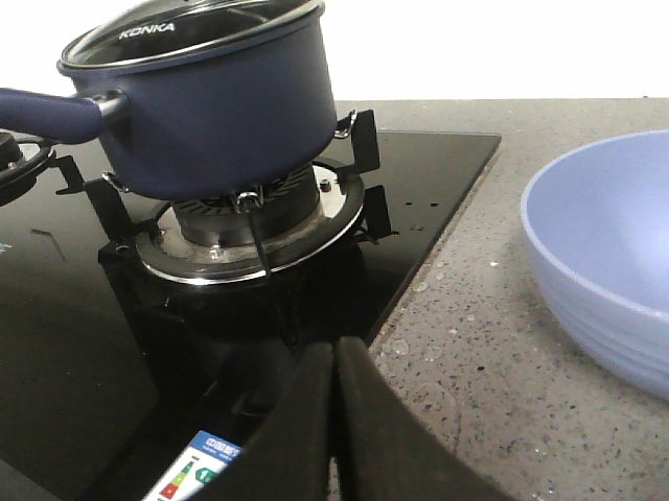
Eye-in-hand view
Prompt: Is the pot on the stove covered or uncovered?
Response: The pot is covered with a lid.

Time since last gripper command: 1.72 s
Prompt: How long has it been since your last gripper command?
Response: It has been 1.72 s since my last gripper command.

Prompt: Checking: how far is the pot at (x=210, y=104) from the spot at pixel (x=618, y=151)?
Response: It comes to 210 mm.

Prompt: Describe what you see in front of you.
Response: A dark blue pot with a lid sits on a black gas stove set in a speckled countertop, with a light blue bowl-like container on the right and dark gripper jaws at the bottom.

